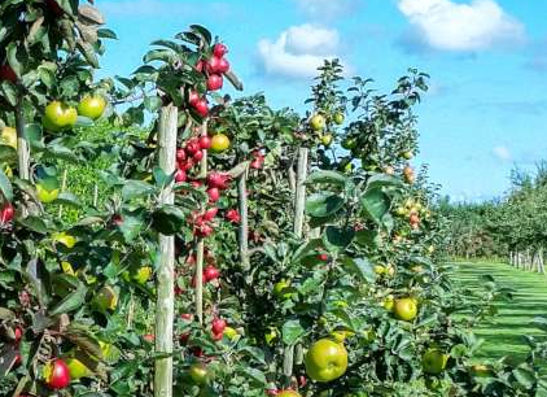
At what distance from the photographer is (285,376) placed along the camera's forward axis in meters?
3.87

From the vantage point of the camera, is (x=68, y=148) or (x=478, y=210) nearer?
(x=68, y=148)

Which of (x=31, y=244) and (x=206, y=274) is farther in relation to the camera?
(x=206, y=274)

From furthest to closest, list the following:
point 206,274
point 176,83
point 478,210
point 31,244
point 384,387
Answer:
point 478,210, point 206,274, point 384,387, point 176,83, point 31,244

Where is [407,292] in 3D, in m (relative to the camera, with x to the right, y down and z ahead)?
(0.61, 0.44, 4.42)

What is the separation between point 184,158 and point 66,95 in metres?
1.43

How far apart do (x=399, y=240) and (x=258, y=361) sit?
18.0 feet

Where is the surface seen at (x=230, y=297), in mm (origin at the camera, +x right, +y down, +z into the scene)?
(-308, 702, 6525)

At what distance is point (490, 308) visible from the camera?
408 cm

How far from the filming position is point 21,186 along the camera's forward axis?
2113 mm

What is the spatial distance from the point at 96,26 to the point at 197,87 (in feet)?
4.18

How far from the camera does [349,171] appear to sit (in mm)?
6306

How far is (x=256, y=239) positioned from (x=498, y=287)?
2717 millimetres

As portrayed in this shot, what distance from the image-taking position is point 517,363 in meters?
3.31

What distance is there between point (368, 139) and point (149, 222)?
465cm

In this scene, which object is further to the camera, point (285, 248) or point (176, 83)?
point (285, 248)

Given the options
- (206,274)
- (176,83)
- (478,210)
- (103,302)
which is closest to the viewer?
(103,302)

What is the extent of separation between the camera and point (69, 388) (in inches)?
97.0

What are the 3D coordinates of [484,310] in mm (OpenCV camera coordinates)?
(867, 474, 4027)

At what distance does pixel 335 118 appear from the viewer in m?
6.76

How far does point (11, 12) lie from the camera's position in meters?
2.06

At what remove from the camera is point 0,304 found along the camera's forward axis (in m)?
2.28

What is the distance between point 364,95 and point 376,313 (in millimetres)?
3420
